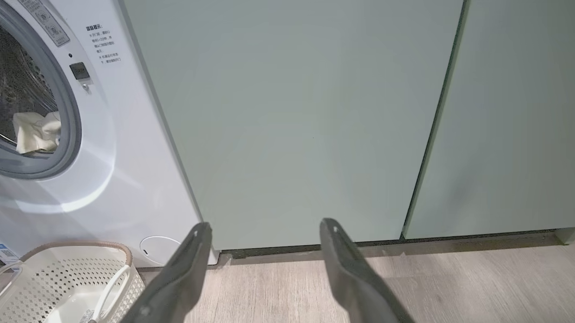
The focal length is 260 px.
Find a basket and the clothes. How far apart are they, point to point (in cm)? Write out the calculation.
Basket: at (78, 245), depth ≈ 59.0 cm
Clothes: at (37, 132), depth ≈ 55.1 cm
Difference in the image plane ≈ 25.8 cm
Depth difference = 59.0 - 55.1 = 3.9 cm
Distance = √(difference in the image plane² + depth difference²) = √(25.8² + 3.9²) = 26.1 cm
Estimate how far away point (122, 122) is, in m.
0.41
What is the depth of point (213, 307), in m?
0.59
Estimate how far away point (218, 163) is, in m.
0.46
